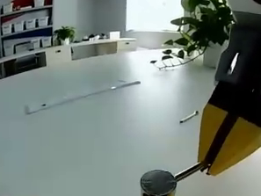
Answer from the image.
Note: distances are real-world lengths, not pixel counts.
The distance from point (82, 20) to point (217, 190) is 5.8 meters.
The segment joining point (141, 169) and point (106, 3) has a length of 5.4 meters.
The z-distance from the camera to point (53, 6) is 4.5 meters.
